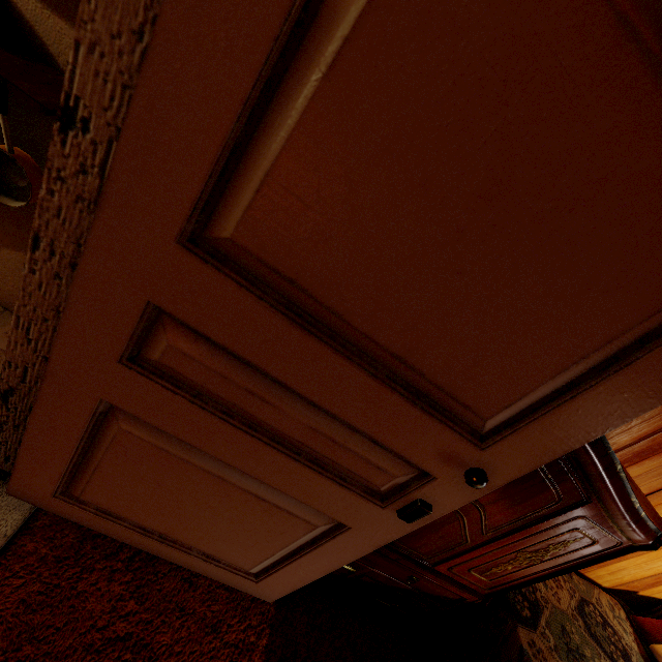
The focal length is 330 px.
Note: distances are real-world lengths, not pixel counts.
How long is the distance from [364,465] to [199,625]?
105 centimetres

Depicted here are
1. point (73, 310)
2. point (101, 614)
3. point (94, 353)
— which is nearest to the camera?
point (73, 310)

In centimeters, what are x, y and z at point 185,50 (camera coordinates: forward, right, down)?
(46, -20, -39)

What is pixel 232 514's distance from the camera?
109 cm

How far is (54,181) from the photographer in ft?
1.98

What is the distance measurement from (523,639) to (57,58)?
2.96m

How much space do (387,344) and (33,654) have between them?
56.1 inches

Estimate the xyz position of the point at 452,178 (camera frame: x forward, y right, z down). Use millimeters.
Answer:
(507, 186, -234)

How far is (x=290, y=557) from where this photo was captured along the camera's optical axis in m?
1.24

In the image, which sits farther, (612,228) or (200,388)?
(200,388)

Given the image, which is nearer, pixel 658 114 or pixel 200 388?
pixel 658 114

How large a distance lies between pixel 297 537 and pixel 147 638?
658mm

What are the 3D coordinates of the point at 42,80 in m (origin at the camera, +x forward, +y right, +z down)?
(0.97, -0.85, -0.74)

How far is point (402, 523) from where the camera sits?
40.1 inches

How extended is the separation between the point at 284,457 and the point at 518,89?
2.94 ft

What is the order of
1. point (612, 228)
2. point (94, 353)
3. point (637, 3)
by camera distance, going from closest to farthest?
point (637, 3) < point (612, 228) < point (94, 353)

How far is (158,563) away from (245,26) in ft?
5.58

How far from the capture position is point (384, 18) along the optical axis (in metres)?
0.42

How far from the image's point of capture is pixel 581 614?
195 cm

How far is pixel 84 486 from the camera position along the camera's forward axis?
109 centimetres

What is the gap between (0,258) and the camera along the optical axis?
4.82 ft

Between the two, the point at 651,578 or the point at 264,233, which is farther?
the point at 651,578

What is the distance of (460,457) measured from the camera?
0.84 metres
